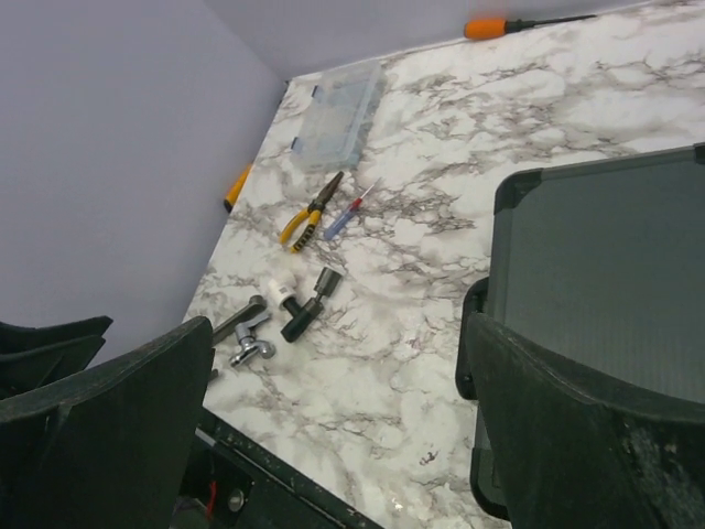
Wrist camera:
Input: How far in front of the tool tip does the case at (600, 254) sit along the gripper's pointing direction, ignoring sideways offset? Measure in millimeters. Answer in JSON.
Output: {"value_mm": 161}
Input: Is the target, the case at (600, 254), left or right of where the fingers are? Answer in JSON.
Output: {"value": "right"}
